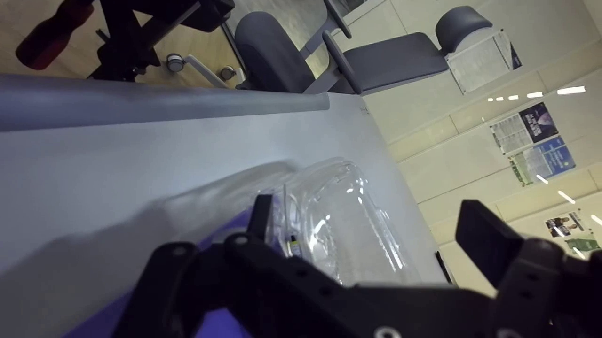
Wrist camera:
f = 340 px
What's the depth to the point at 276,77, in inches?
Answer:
53.9 in
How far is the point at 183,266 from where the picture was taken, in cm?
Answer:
10.0 cm
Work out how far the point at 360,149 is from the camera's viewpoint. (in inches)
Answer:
25.7 in
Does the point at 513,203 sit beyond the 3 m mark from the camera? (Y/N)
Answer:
Y
